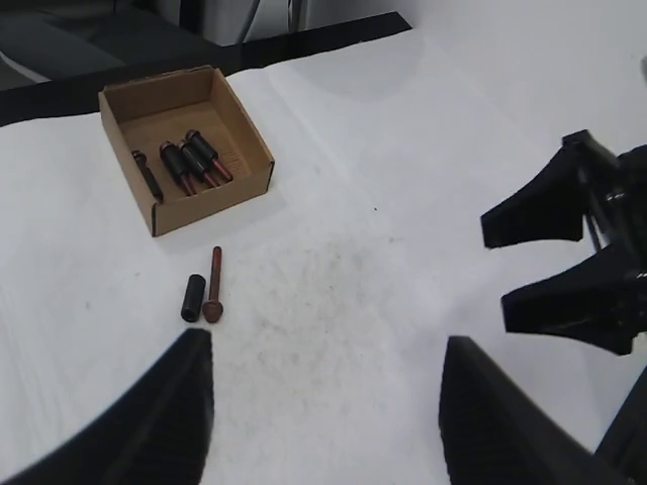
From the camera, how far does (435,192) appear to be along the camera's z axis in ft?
2.045

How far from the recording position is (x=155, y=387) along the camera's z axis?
91mm

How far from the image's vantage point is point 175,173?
523mm

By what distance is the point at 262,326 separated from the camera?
1.477 ft

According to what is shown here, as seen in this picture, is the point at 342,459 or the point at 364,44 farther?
the point at 364,44

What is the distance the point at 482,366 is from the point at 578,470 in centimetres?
2.9

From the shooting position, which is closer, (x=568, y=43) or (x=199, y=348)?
(x=199, y=348)

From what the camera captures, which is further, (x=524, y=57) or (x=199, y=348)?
(x=524, y=57)

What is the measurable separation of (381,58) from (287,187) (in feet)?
1.116

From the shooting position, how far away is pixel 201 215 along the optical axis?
50.6 centimetres

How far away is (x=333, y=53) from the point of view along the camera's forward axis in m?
0.783

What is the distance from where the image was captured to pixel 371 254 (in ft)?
1.765

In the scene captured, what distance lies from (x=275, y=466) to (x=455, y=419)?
1.032ft

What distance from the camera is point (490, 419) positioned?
8.9 cm

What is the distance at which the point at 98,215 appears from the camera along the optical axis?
486 millimetres

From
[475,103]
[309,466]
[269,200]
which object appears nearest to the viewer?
[309,466]

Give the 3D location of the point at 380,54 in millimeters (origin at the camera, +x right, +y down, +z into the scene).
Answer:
(90, -267, 800)

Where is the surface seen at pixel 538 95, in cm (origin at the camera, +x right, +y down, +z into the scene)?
(29.0, -17.1, 68.3)

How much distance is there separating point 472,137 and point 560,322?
500 mm

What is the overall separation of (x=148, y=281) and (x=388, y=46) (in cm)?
56.5

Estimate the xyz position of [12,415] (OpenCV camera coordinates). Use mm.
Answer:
(-222, 139, 359)

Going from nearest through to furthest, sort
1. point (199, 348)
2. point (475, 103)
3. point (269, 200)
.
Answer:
point (199, 348)
point (269, 200)
point (475, 103)

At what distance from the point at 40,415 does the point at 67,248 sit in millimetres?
151
